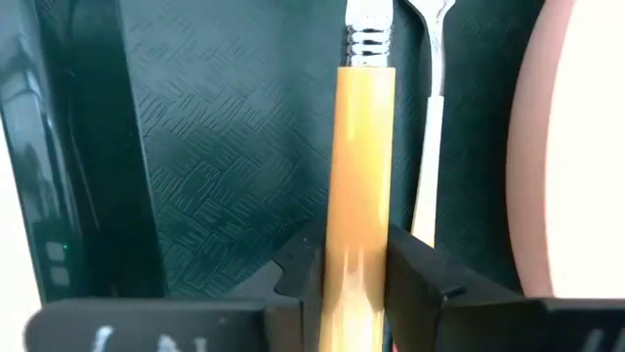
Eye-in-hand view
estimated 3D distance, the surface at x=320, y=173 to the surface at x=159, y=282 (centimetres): 6
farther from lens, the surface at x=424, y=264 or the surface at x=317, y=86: surface at x=317, y=86
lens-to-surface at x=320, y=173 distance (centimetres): 11
